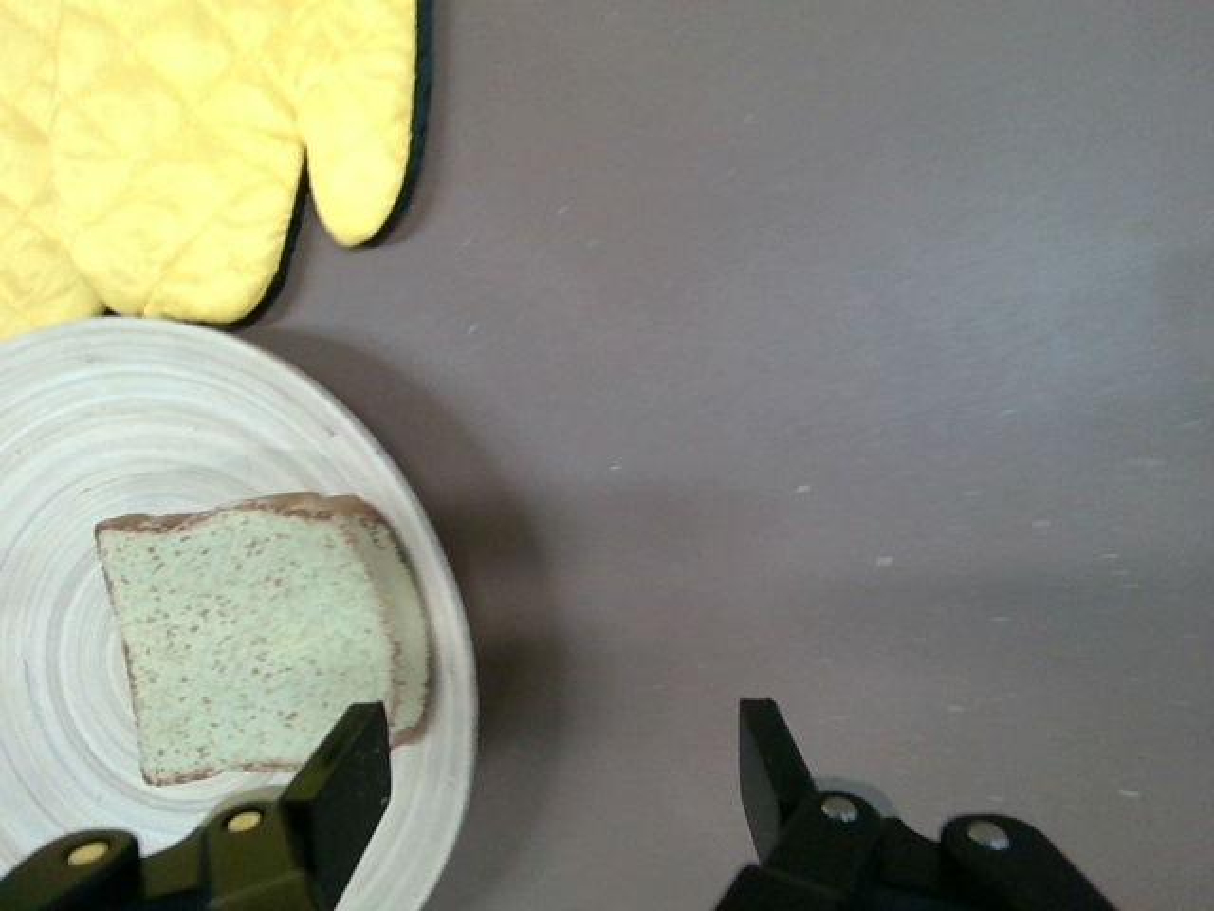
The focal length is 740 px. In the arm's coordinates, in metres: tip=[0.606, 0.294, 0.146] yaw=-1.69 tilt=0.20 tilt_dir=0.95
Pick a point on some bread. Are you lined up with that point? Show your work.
Bread: pixel (249, 636)
Where the gripper would land: (642, 598)
Offset right in the picture ≈ -0.154 m
Offset up in the picture ≈ -0.012 m
Picture right, in the arm's axes = (cos(yaw), sin(yaw)) = (cos(-1.69), sin(-1.69)) = (-0.119, -0.993)
Picture up, in the arm's axes = (-sin(yaw), cos(yaw)) = (0.993, -0.119)
Move = offset right · picture right + offset up · picture up = -0.154 · (-0.119, -0.993) + (-0.012) · (0.993, -0.119) = (0.006, 0.154) m
Goal = tip + move = (0.606, 0.294) + (0.006, 0.154) = (0.612, 0.448) m
Distance to move = √(0.006² + 0.154²) = 0.154 m
Lined up (within 0.02 m)? 0.154 ≥ 0.02, so no
